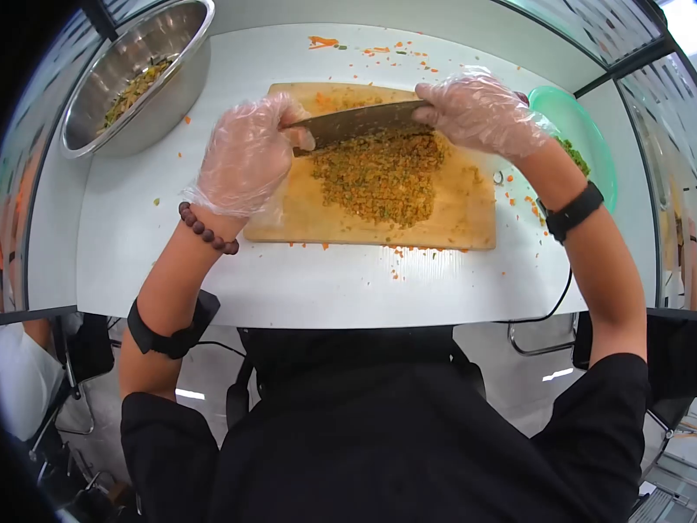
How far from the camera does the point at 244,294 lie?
30.6 centimetres

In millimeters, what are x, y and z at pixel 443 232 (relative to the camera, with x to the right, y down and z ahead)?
(113, -35, 307)

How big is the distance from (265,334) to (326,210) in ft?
0.885

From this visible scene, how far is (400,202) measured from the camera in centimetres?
29.8

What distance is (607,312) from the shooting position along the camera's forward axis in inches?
6.86

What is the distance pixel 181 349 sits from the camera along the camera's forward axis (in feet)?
0.767

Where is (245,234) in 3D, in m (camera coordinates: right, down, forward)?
(-0.122, -0.033, 0.297)

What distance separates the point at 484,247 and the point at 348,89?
27.8 cm

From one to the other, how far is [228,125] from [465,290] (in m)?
0.323

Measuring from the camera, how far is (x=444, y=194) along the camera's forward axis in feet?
1.018

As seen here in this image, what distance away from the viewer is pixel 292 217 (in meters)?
0.298

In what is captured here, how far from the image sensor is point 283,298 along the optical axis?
30.8 cm

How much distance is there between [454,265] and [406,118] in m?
0.192

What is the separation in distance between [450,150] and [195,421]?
44.7 centimetres

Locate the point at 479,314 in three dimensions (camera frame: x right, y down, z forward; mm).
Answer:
(176, 71, 327)

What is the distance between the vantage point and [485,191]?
312 millimetres

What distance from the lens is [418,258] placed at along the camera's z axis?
32.1 cm

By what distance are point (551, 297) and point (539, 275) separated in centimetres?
5.1
